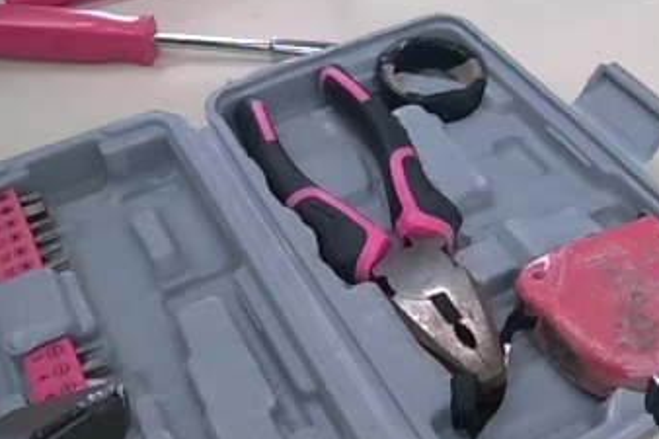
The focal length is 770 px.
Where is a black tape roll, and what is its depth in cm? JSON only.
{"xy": [433, 73], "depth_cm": 32.6}
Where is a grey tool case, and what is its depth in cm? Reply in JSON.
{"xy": [291, 408], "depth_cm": 22.8}
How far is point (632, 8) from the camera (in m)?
0.368
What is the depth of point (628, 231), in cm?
25.1
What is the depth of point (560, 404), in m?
0.228
